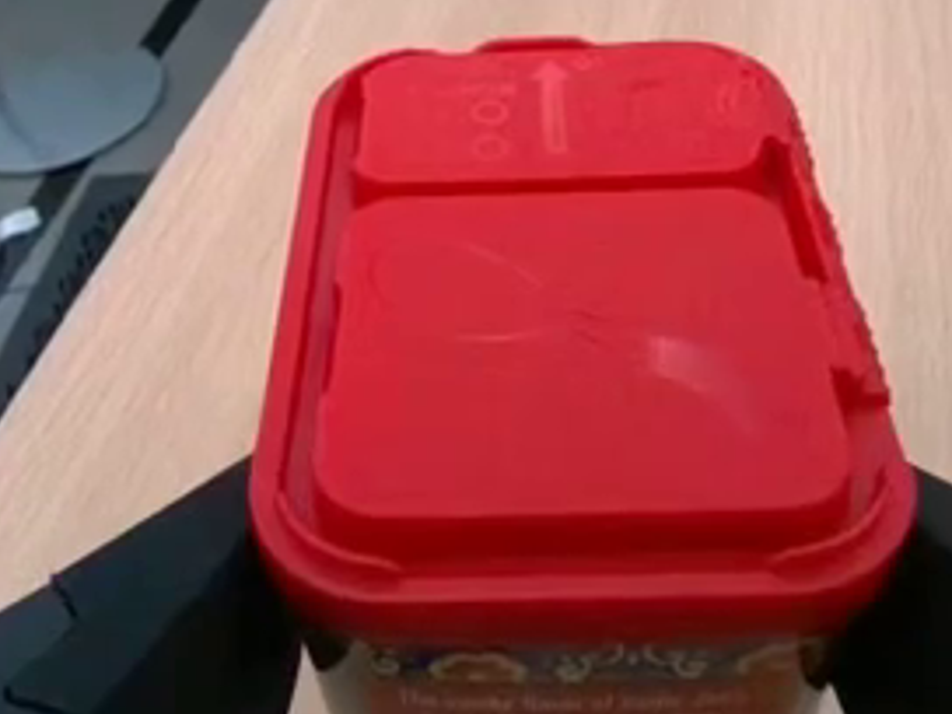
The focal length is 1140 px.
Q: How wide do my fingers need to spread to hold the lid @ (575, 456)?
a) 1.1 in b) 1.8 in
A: b
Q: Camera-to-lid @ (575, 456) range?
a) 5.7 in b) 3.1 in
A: b
